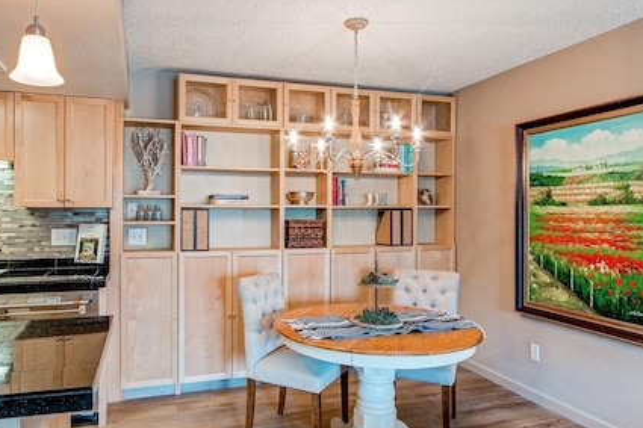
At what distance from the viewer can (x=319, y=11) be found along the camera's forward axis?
2580 mm

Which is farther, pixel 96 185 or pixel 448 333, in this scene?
pixel 96 185

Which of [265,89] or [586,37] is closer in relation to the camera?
[586,37]

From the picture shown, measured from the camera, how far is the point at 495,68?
3.66m

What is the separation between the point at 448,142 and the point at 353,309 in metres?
2.05

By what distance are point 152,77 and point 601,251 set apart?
339 cm

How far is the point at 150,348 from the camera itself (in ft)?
11.0

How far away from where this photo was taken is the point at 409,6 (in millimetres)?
2543

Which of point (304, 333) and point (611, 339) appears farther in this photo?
point (611, 339)

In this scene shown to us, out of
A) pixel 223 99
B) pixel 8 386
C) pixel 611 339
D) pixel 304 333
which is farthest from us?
pixel 223 99

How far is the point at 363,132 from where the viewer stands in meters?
3.98

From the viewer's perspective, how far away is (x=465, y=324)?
8.66 ft

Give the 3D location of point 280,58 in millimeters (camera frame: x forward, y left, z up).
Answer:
(3325, 300, 1109)

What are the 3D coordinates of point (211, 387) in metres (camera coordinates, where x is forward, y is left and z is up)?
(3.57, 0.87, -1.36)

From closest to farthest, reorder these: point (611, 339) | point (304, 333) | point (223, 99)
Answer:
1. point (304, 333)
2. point (611, 339)
3. point (223, 99)

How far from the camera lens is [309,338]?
2.32m

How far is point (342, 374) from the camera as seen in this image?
287 cm

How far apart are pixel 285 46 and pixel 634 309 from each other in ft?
8.71

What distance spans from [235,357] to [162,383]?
1.85 feet

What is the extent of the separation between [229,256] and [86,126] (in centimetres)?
138

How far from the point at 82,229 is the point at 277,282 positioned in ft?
5.04

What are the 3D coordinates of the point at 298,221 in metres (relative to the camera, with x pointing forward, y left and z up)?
(3.82, 0.20, -0.06)

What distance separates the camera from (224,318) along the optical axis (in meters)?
3.55
